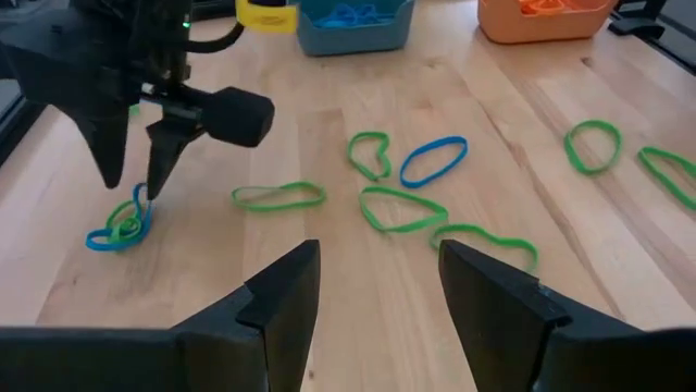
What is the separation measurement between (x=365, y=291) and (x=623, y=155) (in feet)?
0.832

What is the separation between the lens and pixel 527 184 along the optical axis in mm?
286

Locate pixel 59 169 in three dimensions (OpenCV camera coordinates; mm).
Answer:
(-285, -29, 340)

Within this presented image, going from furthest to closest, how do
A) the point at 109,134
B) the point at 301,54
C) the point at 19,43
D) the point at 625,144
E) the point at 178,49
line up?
the point at 301,54 → the point at 625,144 → the point at 109,134 → the point at 178,49 → the point at 19,43

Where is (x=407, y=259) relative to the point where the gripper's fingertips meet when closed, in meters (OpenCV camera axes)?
(0.030, 0.023, 0.140)

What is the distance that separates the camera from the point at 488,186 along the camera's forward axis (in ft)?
0.945

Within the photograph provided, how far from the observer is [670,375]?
0.130 feet

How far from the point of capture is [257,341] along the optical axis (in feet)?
0.176

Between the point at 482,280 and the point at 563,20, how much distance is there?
449 mm

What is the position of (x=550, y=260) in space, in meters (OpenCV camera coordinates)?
(0.138, 0.042, 0.241)

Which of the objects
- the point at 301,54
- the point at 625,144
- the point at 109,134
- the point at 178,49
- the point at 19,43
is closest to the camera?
the point at 19,43

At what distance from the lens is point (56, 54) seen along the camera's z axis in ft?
0.616

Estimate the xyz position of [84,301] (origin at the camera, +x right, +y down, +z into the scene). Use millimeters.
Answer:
(-188, 71, 246)

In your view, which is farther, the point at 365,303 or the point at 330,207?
the point at 330,207

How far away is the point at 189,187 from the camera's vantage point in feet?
1.022

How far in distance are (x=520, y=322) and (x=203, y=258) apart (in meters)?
0.243

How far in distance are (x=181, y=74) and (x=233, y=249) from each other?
13.0 cm

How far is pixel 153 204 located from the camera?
0.990 ft

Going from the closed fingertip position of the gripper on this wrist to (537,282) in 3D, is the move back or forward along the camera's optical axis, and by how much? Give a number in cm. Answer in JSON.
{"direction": "back", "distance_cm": 3.3}

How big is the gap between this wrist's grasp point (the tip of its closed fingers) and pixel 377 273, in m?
0.139

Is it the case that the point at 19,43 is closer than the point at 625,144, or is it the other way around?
the point at 19,43

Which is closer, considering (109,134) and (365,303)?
(365,303)

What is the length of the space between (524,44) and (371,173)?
11.36 inches

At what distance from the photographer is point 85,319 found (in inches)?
9.33

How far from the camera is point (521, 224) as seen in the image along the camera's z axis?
0.857 feet

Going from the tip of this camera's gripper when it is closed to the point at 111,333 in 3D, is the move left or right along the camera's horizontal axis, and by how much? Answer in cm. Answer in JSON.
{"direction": "left", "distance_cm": 3.5}

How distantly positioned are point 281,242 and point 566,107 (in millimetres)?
305
